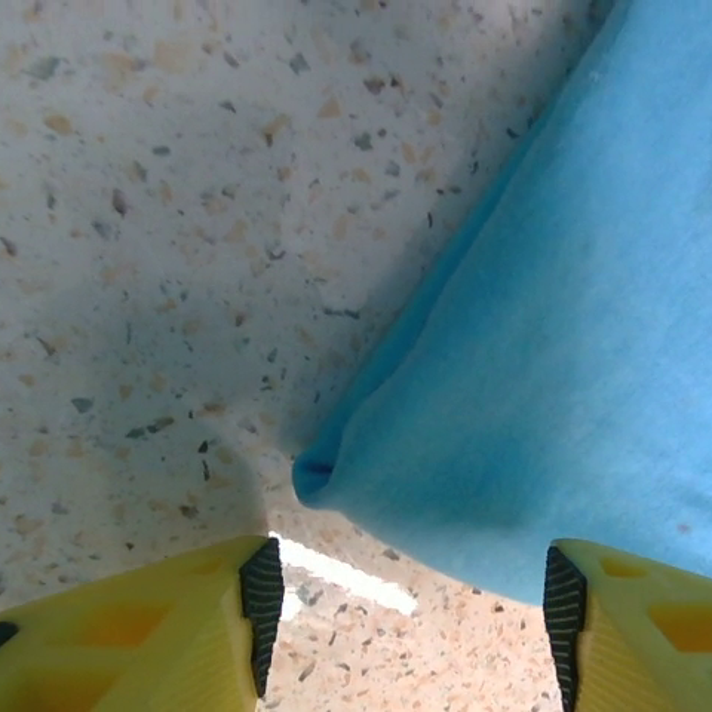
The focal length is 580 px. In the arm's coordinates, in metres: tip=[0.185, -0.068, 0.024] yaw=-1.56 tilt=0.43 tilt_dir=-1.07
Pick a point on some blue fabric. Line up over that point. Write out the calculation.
Blue fabric: pixel (631, 362)
Spot straight below the gripper: (380, 520)
Offset right in the picture ≈ 0.053 m
Offset up in the picture ≈ 0.024 m
Picture right, in the arm's axes = (cos(yaw), sin(yaw)) = (cos(-1.56), sin(-1.56)) = (0.011, -1.000)
Picture up, in the arm's axes = (-sin(yaw), cos(yaw)) = (1.000, 0.011)
Move = offset right · picture right + offset up · picture up = 0.053 · (0.011, -1.000) + 0.024 · (1.000, 0.011) = (0.025, -0.053) m
New position = tip + move = (0.185, -0.068) + (0.025, -0.053) = (0.210, -0.121) m
Length of the move = √(0.025² + (-0.053)²) = 0.059 m
Lined up to begin with (within 0.02 m)? 0.059 ≥ 0.02, so no
